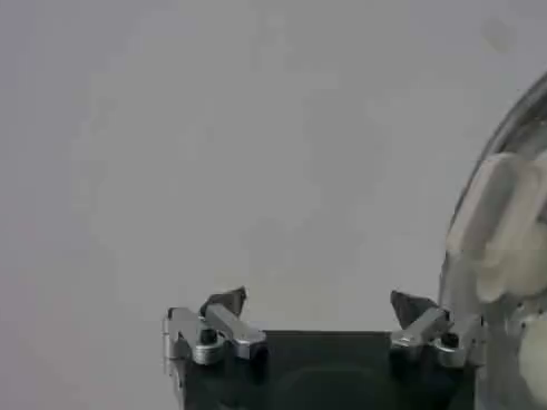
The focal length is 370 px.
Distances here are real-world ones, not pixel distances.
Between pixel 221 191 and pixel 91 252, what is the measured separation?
242mm

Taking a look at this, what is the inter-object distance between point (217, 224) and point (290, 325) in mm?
211

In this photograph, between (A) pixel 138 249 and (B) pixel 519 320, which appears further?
(A) pixel 138 249

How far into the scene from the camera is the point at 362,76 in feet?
2.00

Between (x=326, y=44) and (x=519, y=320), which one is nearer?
(x=519, y=320)

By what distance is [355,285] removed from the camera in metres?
0.61

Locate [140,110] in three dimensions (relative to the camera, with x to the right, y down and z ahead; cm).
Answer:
(-22.1, -15.8, 63.3)

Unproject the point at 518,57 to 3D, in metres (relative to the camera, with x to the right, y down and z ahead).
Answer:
(0.418, -0.252, 0.592)

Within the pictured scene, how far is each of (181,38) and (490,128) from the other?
546 mm

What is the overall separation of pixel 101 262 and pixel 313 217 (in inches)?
14.39

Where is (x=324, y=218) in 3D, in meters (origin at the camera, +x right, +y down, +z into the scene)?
(0.088, 0.023, 0.616)

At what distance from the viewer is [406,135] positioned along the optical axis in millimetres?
606

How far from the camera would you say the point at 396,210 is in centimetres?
60.8

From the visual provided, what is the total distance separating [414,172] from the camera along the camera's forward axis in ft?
1.99

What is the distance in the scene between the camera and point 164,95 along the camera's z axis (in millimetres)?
631

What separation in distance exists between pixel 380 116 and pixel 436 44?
0.16m

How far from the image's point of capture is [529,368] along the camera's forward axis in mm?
255

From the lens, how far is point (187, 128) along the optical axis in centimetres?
63.0

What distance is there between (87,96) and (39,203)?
0.20 metres

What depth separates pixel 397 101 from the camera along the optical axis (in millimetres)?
607

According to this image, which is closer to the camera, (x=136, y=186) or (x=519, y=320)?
(x=519, y=320)
